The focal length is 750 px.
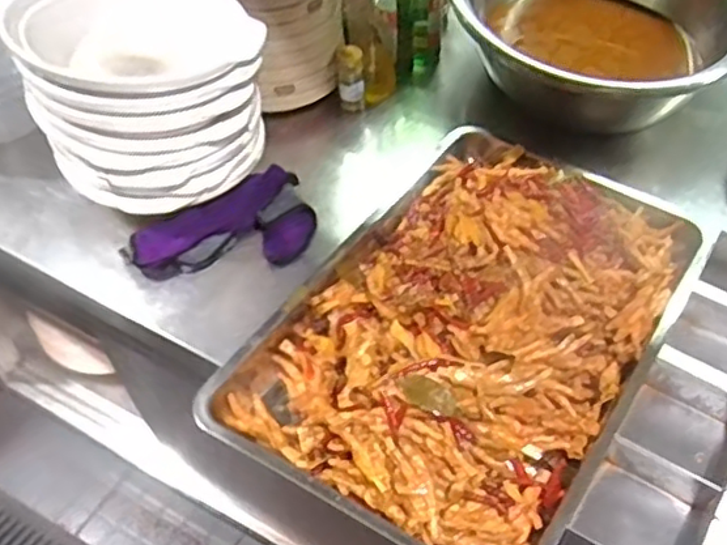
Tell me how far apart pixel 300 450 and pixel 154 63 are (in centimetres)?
51.9

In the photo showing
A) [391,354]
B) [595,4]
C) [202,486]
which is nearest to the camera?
[391,354]

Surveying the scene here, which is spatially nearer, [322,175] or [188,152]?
[188,152]

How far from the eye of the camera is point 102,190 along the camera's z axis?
1.011 meters

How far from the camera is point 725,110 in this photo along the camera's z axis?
1255 millimetres

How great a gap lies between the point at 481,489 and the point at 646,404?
26.0cm

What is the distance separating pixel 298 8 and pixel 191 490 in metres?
0.935

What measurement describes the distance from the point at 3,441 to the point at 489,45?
4.573 ft

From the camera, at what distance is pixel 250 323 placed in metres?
0.946

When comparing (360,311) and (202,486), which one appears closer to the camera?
(360,311)

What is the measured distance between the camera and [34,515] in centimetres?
167.5

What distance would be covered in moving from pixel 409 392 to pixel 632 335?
0.295 metres

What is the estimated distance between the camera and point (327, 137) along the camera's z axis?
1244mm

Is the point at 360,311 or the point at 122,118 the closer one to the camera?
the point at 360,311

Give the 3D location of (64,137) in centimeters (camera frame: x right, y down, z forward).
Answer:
(-34.1, -15.1, 95.4)

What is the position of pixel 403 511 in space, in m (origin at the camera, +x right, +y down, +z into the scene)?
(0.040, 0.238, 0.725)

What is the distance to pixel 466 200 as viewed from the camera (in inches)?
35.22

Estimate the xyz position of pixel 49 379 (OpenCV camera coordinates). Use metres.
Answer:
(-0.645, 0.230, 1.645)

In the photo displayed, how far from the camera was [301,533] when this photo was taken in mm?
1341

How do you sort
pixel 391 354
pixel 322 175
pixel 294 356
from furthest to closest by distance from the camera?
1. pixel 322 175
2. pixel 294 356
3. pixel 391 354

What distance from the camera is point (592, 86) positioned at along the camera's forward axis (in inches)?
44.38

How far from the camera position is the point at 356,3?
1193mm

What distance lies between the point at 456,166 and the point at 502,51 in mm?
196
